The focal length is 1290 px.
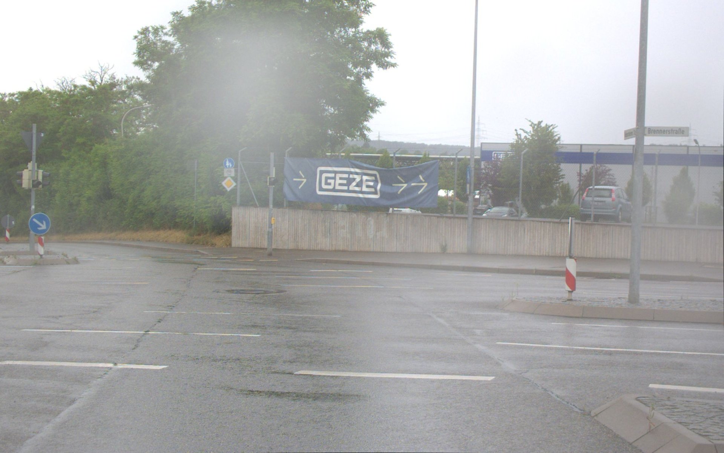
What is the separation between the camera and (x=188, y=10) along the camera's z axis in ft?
188

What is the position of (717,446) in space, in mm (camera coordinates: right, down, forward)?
(2113, 1316, 7631)

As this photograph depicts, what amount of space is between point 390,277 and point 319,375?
17261 mm

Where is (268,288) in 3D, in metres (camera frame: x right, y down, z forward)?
(-1.72, 1.26, 24.50)

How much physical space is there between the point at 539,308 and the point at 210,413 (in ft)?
34.5

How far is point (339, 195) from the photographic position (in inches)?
1728

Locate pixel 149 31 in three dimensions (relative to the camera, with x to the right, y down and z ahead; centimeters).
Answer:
(-959, -860, 5891)

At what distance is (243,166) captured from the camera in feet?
155

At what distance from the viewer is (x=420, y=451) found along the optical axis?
8.04 meters

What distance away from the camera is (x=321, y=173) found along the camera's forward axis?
44563 millimetres

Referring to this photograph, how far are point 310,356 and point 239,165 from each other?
34802 mm

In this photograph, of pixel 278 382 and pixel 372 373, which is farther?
pixel 372 373

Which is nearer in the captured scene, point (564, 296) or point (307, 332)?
point (307, 332)

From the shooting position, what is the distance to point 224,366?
40.8ft

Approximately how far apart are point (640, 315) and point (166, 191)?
50.9m

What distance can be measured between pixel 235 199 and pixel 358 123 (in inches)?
220

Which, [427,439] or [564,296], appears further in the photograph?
[564,296]

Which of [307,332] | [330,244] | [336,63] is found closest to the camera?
[307,332]

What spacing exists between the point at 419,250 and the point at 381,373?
2943 centimetres

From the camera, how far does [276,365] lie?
492 inches

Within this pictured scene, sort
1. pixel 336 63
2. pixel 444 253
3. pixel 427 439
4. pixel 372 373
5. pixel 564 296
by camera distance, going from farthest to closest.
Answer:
1. pixel 336 63
2. pixel 444 253
3. pixel 564 296
4. pixel 372 373
5. pixel 427 439

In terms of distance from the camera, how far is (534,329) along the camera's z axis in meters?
16.7

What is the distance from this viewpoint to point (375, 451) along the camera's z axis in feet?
26.2
